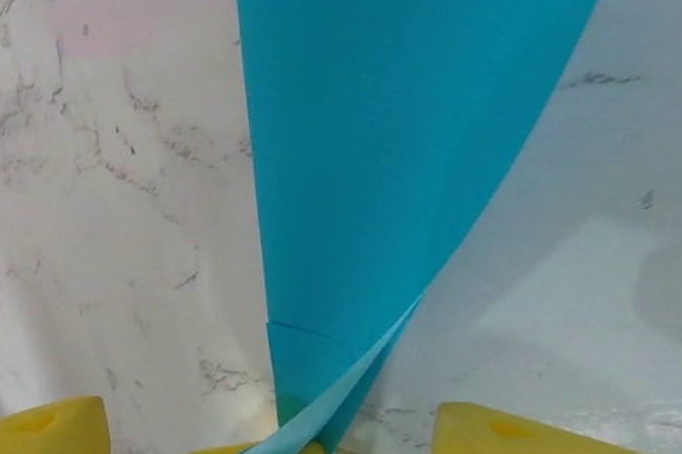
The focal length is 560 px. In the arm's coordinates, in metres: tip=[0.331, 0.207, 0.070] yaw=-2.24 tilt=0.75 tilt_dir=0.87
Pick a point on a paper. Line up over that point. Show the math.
Paper: at (402, 67)
Spot straight below the gripper: (437, 296)
Error right in the picture ≈ -0.015 m
Error up in the picture ≈ 0.052 m
Picture right, in the arm's axes = (cos(yaw), sin(yaw)) = (cos(-2.24), sin(-2.24)) = (-0.620, -0.784)
Picture up, in the arm's axes = (-sin(yaw), cos(yaw)) = (0.784, -0.620)
Move = error right · picture right + error up · picture up = -0.015 · (-0.620, -0.784) + 0.052 · (0.784, -0.620) = (0.050, -0.020) m
Target = tip + move = (0.331, 0.207) + (0.050, -0.020) = (0.381, 0.187) m
Distance to move = √(0.050² + (-0.020)²) = 0.054 m
Lined up before moving (within 0.02 m)? 0.054 ≥ 0.02, so no
